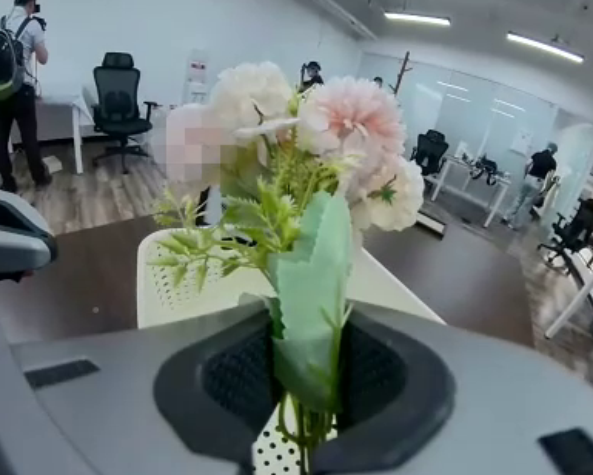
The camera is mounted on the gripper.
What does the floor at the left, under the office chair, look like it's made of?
It looks like wood or wood-effect planks.
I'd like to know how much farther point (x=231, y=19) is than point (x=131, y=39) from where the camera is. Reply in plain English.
Taking point (x=131, y=39) as the reference, point (x=231, y=19) is farther away by 0.54 m.
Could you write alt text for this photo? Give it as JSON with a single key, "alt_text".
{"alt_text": "A gripper holding a bunch of pale pink and cream flowers in a bright office with desks, chairs and a few people in the background."}
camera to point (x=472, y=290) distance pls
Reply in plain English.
The photo places point (x=472, y=290) at a depth of 0.50 m.
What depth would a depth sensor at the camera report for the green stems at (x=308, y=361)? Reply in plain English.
Seen from the camera, the green stems at (x=308, y=361) lie at a depth of 0.09 m.
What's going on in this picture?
A gripper is holding a small bunch of pink and cream flowers in an office-like room, with people, desks and black chairs behind it.
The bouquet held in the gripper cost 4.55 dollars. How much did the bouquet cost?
4.55 dollars
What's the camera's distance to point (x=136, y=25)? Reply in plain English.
The camera is separated from point (x=136, y=25) by 1.81 m.
